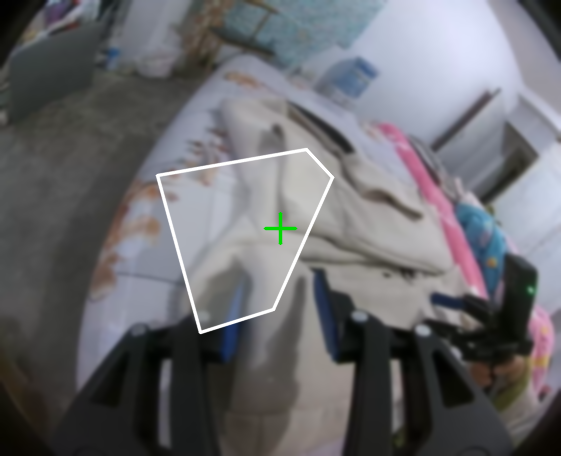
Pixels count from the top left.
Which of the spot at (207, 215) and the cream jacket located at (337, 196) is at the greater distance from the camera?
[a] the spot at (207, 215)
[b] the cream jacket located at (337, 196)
b
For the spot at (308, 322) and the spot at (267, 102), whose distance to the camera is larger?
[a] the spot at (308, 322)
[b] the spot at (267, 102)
b
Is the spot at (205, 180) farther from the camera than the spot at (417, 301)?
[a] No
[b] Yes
a
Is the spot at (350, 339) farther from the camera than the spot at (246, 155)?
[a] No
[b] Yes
a
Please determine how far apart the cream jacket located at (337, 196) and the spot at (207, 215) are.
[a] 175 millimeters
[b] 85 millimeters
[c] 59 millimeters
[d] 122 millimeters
d
